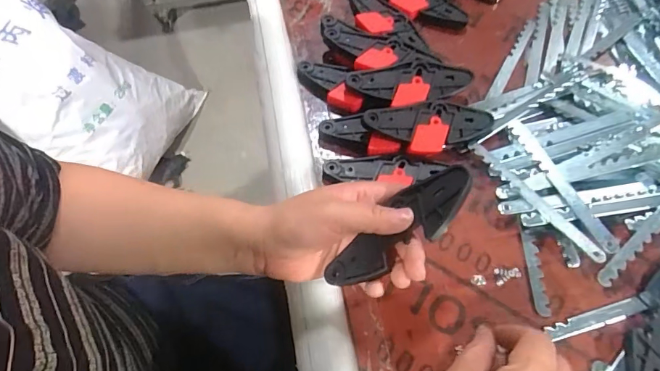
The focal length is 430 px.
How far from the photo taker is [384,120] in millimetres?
390

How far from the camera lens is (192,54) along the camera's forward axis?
4.567 ft

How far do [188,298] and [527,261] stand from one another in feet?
1.141

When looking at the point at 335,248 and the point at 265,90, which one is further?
the point at 265,90

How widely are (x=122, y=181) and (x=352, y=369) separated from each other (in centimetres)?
23.6

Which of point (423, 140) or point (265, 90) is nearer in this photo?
point (423, 140)

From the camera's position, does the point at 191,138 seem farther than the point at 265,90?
Yes

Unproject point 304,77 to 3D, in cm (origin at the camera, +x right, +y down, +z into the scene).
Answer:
(-2.6, -11.3, 44.2)

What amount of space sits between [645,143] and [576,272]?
13.9 centimetres

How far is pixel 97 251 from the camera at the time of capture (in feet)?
1.037

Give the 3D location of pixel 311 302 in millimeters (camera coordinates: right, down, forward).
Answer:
(-15, 94, 340)

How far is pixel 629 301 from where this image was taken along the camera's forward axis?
0.355m

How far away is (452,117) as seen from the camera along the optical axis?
40.4 cm

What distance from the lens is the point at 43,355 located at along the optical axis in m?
0.195

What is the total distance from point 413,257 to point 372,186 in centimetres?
6.2

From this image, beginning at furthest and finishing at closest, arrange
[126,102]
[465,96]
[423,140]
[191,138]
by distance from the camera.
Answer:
[191,138]
[126,102]
[465,96]
[423,140]

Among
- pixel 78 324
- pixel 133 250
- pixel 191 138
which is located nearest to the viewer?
pixel 78 324

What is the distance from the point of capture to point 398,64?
1.394 ft

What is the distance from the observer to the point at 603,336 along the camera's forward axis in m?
0.343

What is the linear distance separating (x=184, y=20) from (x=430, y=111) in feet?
4.189

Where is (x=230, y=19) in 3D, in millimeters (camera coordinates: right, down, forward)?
(-338, -562, 1443)

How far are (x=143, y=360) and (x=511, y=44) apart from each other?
1.643 ft

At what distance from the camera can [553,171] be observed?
1.286ft
